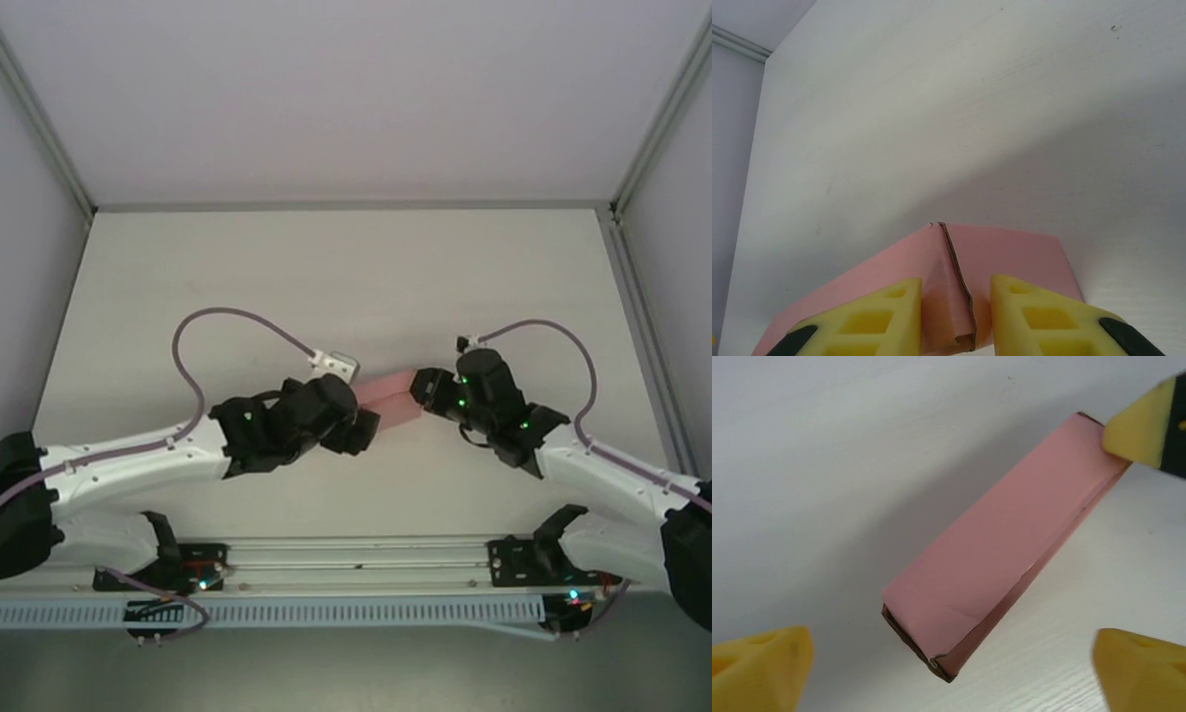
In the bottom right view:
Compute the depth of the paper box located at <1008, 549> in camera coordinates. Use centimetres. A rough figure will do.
15

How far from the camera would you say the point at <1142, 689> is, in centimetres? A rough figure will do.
7

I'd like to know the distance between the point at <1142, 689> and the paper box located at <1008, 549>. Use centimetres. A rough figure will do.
9

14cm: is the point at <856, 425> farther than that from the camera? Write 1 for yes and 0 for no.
1

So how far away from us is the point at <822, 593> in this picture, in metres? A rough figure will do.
0.22

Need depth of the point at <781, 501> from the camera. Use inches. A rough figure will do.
10

